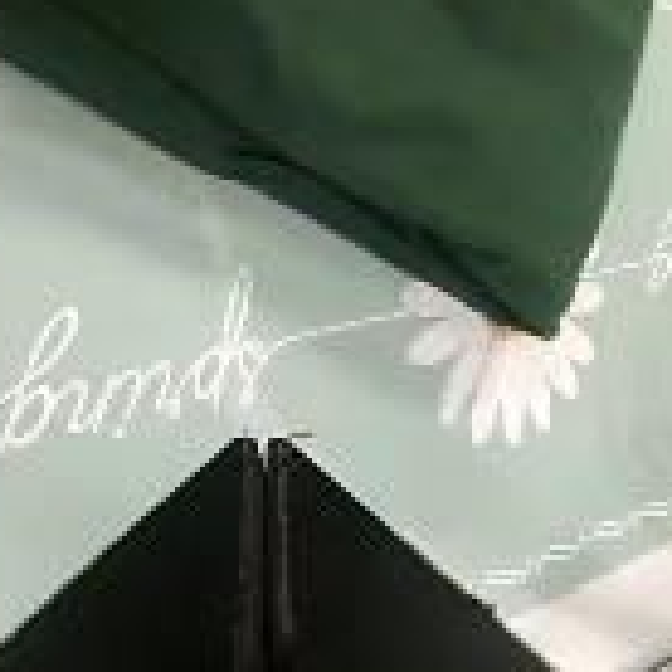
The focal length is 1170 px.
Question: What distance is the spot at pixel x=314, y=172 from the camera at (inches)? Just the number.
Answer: 15

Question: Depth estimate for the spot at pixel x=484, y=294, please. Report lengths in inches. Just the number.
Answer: 18

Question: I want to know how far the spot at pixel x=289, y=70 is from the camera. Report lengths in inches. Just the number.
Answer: 15

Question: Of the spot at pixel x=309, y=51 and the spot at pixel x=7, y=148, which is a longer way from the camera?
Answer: spot at pixel x=309, y=51

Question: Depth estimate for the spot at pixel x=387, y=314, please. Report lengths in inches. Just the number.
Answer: 16

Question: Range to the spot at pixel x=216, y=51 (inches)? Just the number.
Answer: 14

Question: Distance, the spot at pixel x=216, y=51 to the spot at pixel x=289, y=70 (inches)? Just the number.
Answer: 1

